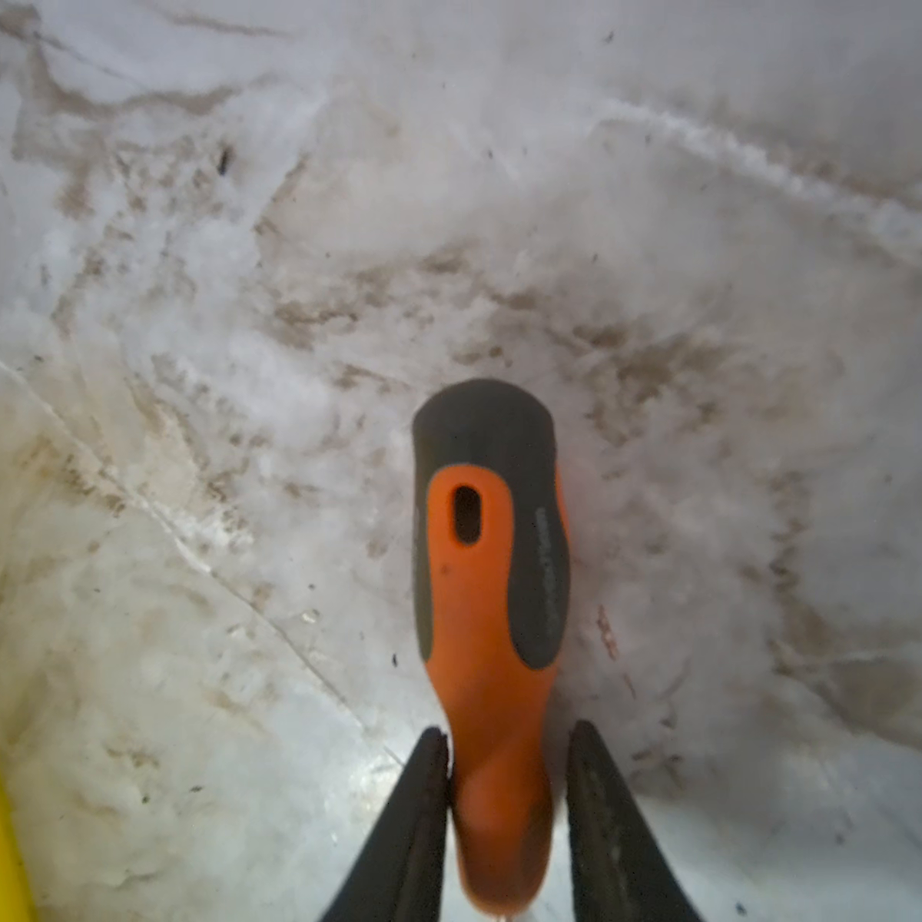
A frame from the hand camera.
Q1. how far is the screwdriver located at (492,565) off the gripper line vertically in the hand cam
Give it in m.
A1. Estimate: 0.043 meters up.

